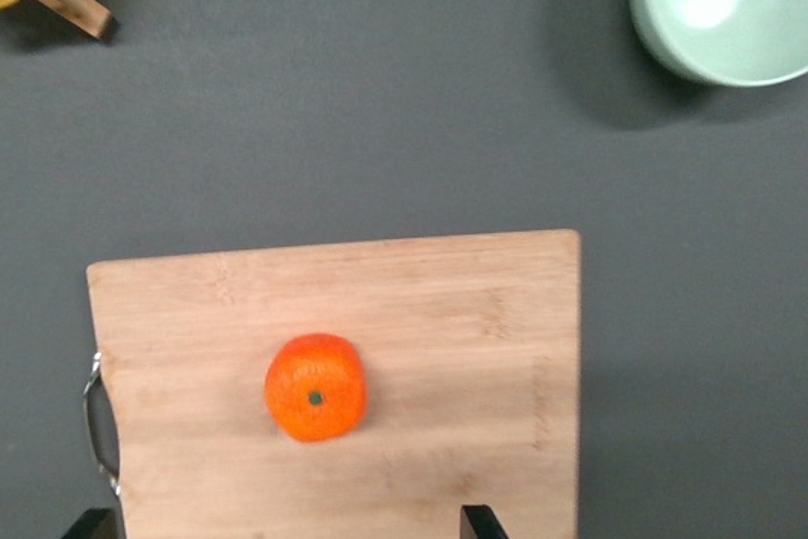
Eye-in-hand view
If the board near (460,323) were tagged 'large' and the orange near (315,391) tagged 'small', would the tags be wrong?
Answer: no
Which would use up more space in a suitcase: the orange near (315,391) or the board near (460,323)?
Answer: the board
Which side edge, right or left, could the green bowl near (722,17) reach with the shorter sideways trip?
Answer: right
